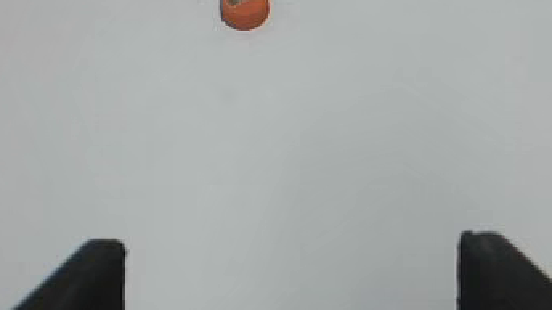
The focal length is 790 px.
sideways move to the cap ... Left: 2.4 cm.
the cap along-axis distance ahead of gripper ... 34.9 cm.
